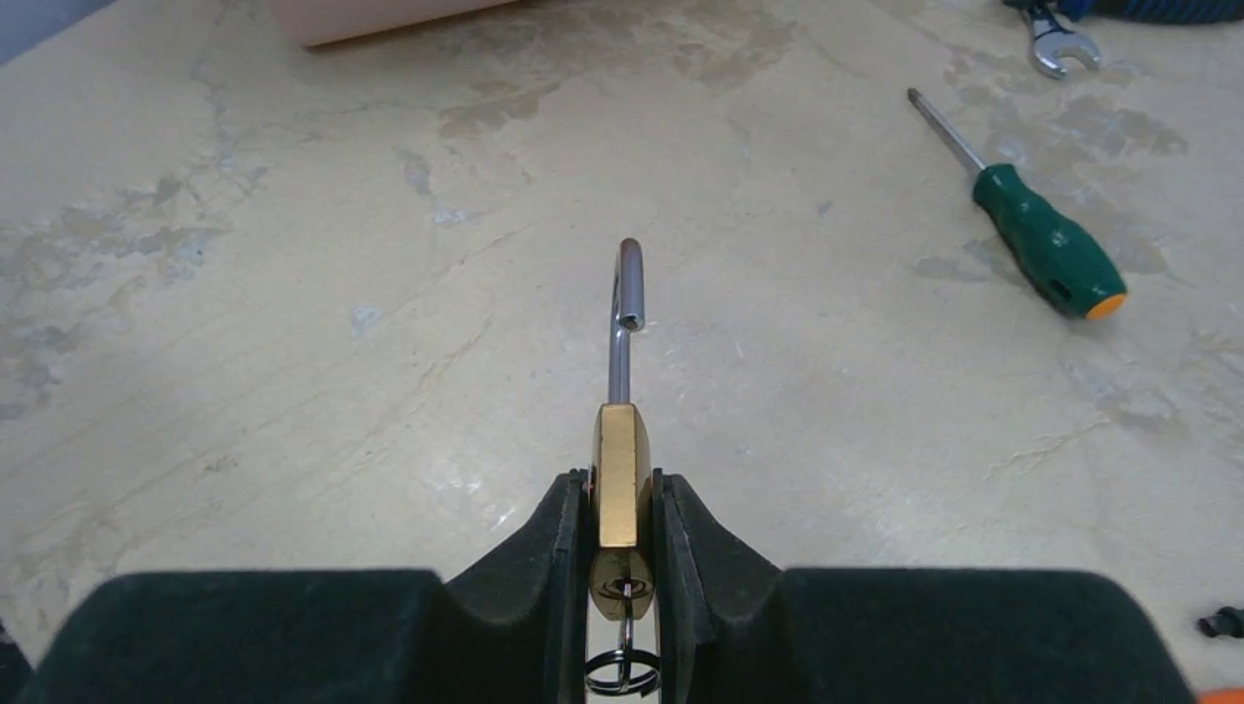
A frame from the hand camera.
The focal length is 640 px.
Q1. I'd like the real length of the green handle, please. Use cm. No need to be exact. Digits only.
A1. 9

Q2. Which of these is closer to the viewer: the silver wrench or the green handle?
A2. green handle

